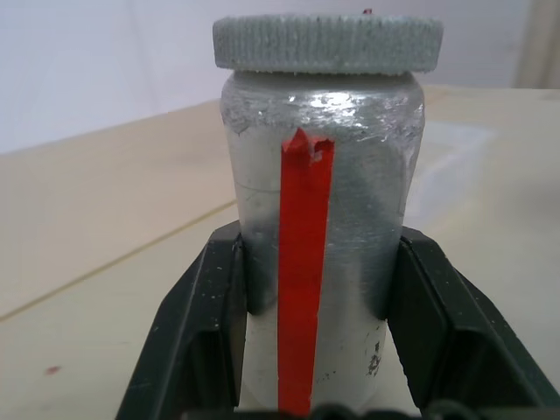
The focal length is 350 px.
In camera coordinates, the round grey ribbed lid at [326, 44] has a depth of 58 mm.
Between the spot at pixel [143, 79] and the spot at pixel [379, 340], the object deeper in the scene is the spot at pixel [143, 79].
Comparing the spot at pixel [281, 238] and the spot at pixel [517, 41], the more distant object is the spot at pixel [517, 41].
The spot at pixel [308, 263] sits 69 mm from the camera.
The spot at pixel [359, 307] is at a depth of 77 mm.
The spot at pixel [275, 163] lies at roughly 66 mm from the camera.
